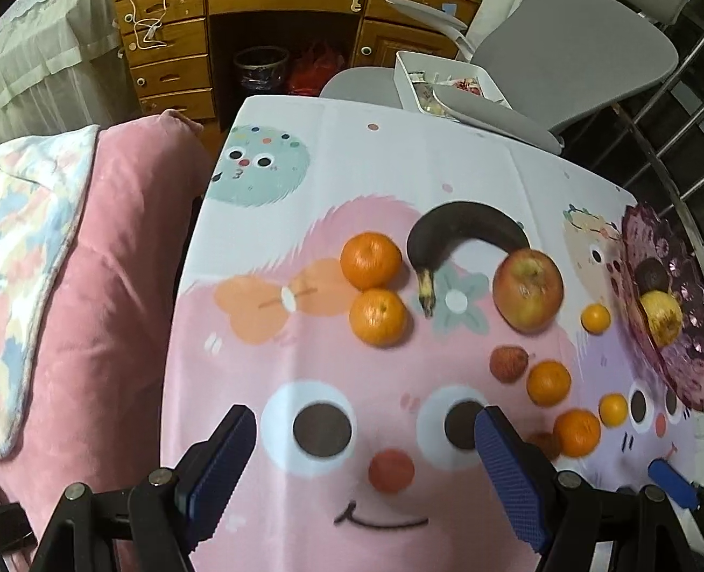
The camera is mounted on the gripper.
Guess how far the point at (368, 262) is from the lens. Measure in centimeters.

About 23.8 cm

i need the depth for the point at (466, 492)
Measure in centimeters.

About 20.4 cm

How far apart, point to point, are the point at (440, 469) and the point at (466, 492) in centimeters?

About 3.0 cm

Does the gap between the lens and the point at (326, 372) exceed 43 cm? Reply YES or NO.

NO

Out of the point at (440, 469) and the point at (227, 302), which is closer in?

The point at (440, 469)

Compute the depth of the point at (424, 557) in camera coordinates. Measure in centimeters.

About 17.8 cm

